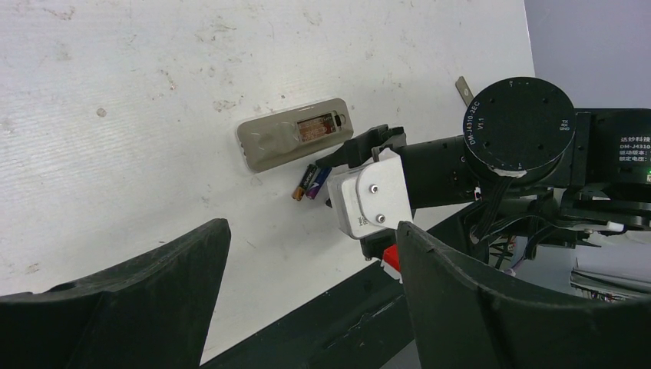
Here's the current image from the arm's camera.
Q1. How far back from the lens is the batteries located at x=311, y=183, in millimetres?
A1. 368 mm

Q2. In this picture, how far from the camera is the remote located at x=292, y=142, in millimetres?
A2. 336 mm

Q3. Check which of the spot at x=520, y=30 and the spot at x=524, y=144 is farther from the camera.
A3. the spot at x=520, y=30

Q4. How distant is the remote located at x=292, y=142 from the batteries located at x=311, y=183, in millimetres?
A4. 55 mm

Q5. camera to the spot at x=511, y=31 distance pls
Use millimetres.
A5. 608 mm

